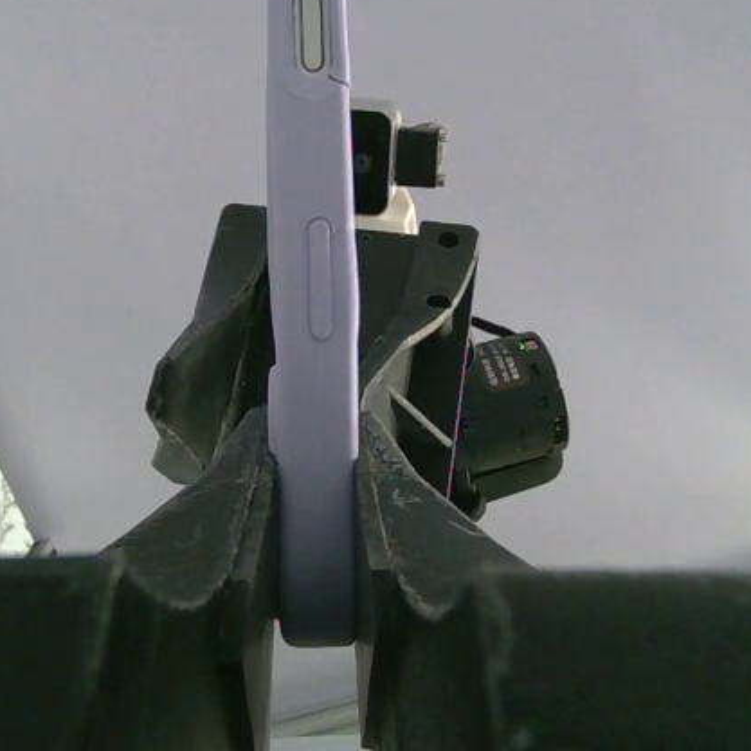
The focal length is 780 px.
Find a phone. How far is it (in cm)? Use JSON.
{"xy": [312, 242], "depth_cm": 12.2}
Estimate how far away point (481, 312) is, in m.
0.741
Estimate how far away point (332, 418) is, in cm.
11.9
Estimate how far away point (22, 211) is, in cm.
69.2
